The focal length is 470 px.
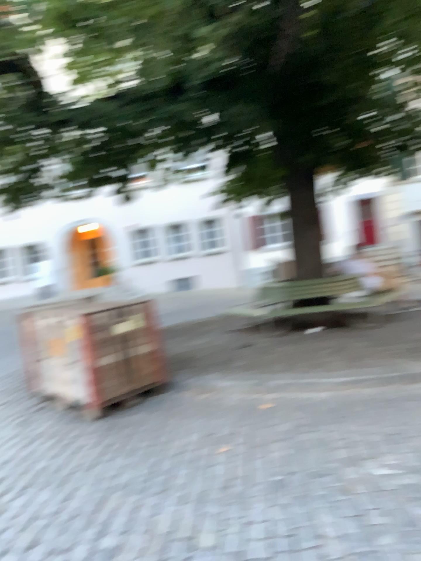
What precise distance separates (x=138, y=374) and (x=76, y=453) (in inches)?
41.4

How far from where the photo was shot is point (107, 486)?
2.86 m

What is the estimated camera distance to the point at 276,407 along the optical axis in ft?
12.5

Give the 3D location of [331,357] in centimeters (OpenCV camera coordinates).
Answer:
(127, 87, 493)

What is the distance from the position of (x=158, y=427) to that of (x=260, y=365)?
5.14 feet

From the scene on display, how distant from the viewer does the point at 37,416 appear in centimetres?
439

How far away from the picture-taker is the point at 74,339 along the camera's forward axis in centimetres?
424

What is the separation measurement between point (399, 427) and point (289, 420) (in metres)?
0.77

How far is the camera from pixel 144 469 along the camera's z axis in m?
3.04

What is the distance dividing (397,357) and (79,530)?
3381 millimetres

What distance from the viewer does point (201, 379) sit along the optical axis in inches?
189

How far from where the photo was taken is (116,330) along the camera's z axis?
14.3 ft

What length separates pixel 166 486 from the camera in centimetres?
277

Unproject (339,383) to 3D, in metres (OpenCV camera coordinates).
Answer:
(1.15, 0.96, 4.15)

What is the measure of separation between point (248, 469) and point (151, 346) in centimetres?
182

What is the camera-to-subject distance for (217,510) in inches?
95.6

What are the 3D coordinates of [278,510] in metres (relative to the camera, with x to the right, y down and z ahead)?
(0.35, 1.18, 2.37)
